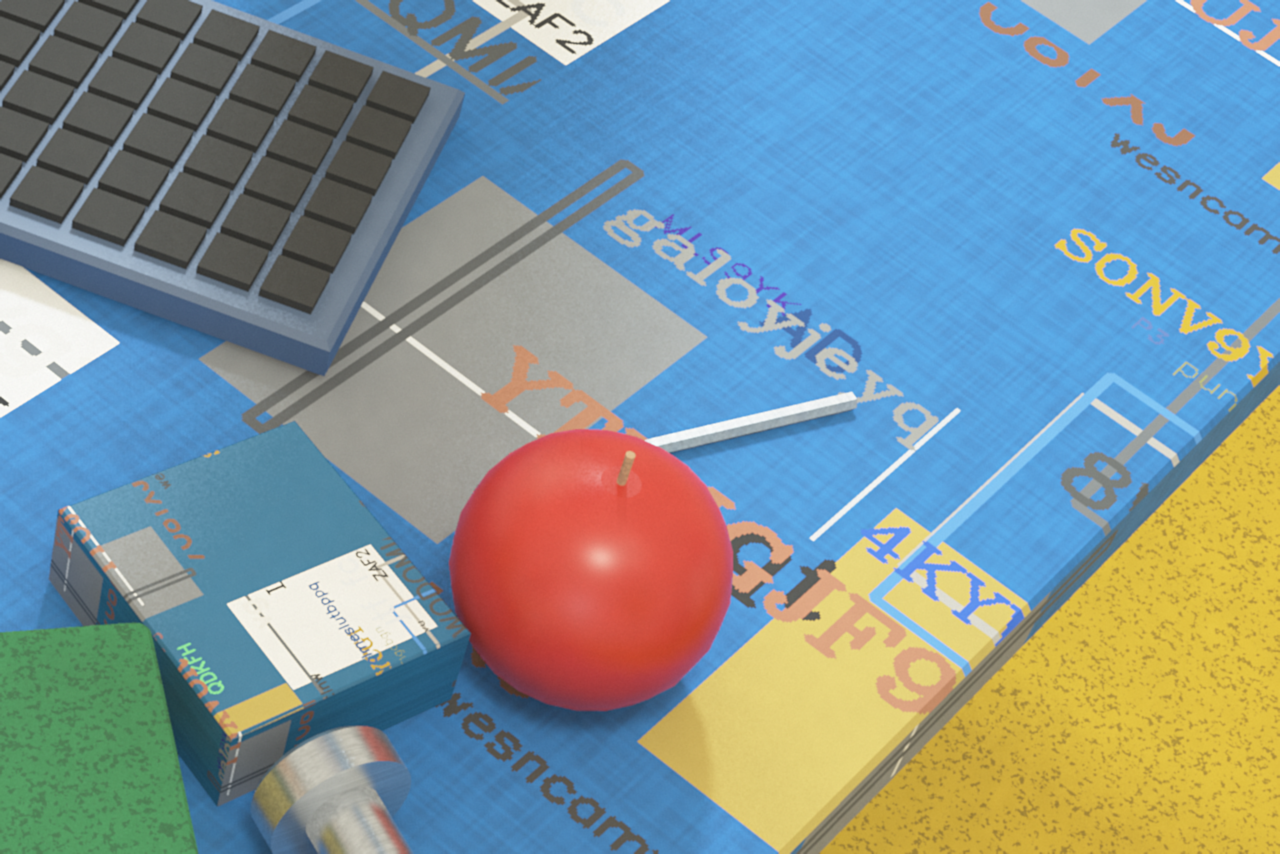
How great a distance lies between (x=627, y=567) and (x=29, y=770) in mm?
154

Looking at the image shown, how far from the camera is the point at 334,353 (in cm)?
81.1

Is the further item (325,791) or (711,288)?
(711,288)

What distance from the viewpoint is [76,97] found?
84.7 centimetres

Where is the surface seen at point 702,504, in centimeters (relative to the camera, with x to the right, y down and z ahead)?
(1.6, 2.0, 72.3)

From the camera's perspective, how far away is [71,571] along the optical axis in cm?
72.2

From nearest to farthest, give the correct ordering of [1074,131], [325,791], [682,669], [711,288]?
[325,791] < [682,669] < [711,288] < [1074,131]

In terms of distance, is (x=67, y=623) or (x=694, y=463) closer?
(x=67, y=623)

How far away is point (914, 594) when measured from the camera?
0.806 meters

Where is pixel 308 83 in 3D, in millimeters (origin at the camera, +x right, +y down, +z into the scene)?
(-103, -106, 875)

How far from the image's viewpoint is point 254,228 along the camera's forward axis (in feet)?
2.695

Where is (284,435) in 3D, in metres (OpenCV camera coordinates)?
(-0.094, 0.002, 0.751)

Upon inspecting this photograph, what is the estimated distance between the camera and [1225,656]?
201.1 cm

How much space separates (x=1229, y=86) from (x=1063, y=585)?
0.263 m

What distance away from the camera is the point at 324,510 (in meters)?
0.736

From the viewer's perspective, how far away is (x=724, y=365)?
853 mm

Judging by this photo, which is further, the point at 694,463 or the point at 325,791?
the point at 694,463

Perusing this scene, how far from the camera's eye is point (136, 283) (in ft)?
2.633

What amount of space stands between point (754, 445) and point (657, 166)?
0.122 m

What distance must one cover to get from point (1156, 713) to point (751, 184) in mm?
1125

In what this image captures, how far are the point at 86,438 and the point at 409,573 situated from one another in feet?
0.354

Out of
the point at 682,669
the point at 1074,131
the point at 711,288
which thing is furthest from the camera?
the point at 1074,131

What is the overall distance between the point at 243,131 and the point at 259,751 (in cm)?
23.1
